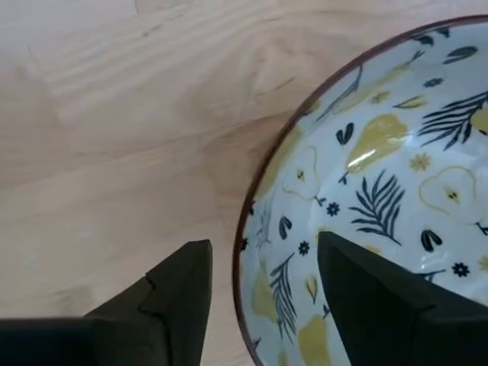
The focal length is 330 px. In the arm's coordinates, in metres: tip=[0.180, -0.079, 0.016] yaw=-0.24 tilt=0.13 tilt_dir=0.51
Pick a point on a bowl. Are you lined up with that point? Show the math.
Bowl: pixel (408, 163)
Spot straight below the gripper: (243, 201)
Error right in the picture ≈ 0.060 m
Error up in the picture ≈ 0.022 m
Picture right, in the arm's axes = (cos(yaw), sin(yaw)) = (cos(-0.24), sin(-0.24)) = (0.971, -0.238)
Picture up, in the arm's axes = (-sin(yaw), cos(yaw)) = (0.238, 0.971)
Move = error right · picture right + error up · picture up = 0.060 · (0.971, -0.238) + 0.022 · (0.238, 0.971) = (0.063, 0.007) m
Target = tip + move = (0.180, -0.079) + (0.063, 0.007) = (0.243, -0.072) m
Distance to move = √(0.063² + 0.007²) = 0.063 m
Lined up (within 0.02 m)? 0.063 ≥ 0.02, so no
